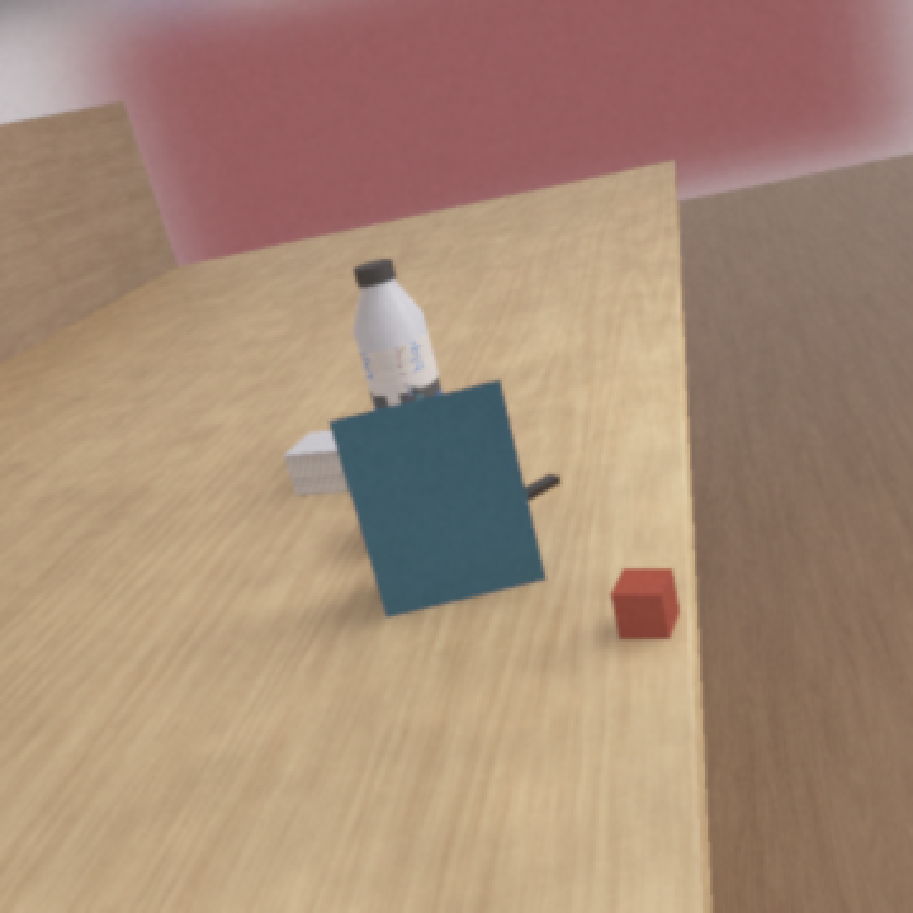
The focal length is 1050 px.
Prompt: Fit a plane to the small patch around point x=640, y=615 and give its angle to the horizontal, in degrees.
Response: 90°

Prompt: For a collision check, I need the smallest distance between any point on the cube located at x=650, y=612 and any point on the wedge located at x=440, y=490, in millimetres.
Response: 63 mm

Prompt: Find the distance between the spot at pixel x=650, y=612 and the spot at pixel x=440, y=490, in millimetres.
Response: 128 mm

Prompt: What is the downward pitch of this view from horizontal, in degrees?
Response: 21°

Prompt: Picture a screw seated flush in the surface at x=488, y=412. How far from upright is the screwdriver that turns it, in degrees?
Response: 90°

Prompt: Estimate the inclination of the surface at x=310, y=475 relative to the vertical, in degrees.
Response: 0°

